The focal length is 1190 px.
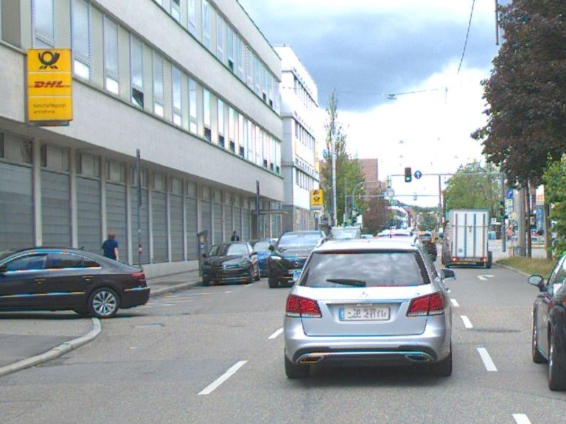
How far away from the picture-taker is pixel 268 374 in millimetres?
13744

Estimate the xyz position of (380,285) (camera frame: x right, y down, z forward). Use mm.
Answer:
(985, 709, 12017)

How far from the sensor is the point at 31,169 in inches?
1284

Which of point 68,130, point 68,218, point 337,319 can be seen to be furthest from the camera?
point 68,218

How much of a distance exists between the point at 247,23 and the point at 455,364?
181ft

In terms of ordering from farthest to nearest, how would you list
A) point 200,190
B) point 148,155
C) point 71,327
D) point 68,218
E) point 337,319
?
point 200,190
point 148,155
point 68,218
point 71,327
point 337,319

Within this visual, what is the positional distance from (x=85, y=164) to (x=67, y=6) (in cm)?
571

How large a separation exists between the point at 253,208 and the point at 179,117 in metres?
26.0

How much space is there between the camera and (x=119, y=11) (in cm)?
3839

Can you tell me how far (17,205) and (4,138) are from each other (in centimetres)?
172

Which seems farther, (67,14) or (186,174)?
(186,174)

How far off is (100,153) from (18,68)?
9.59 meters

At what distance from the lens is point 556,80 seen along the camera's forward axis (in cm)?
3947

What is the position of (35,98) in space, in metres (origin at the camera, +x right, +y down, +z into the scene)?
(-5.75, -2.53, 29.15)

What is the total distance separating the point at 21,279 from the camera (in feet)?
81.4

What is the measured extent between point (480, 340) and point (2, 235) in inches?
646

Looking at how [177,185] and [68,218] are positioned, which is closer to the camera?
[68,218]

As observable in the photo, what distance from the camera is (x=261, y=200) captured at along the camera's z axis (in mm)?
78442

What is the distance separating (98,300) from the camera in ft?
83.2

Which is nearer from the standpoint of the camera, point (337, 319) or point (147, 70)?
point (337, 319)

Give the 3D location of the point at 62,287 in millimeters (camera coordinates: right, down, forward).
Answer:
(-4430, 1468, 25058)

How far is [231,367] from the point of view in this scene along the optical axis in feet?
48.4

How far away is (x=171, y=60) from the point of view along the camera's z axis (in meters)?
46.5
